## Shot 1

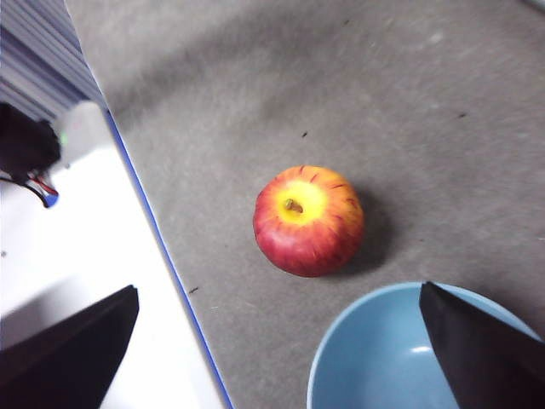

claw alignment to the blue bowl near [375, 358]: Right 6cm and down 10cm
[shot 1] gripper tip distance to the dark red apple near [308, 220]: 11cm
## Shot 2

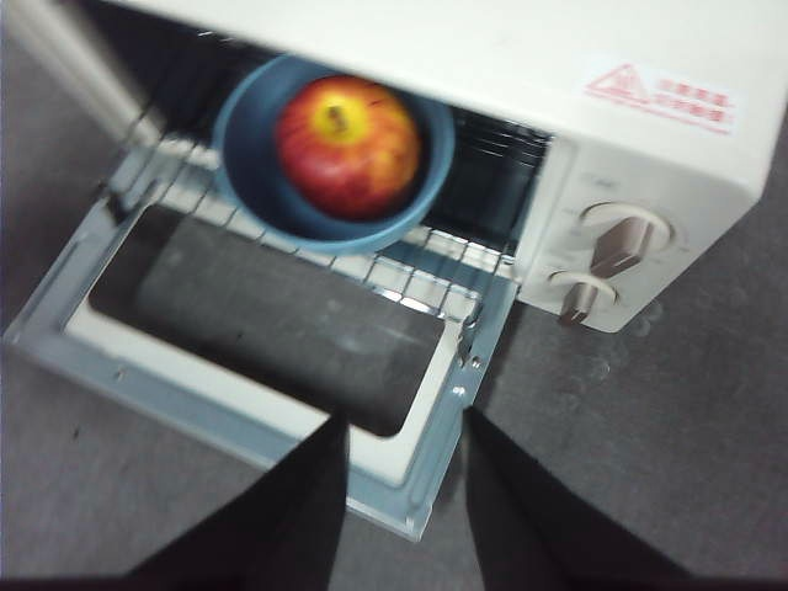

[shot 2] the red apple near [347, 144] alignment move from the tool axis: Left 3cm and up 4cm
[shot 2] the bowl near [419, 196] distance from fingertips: 19cm
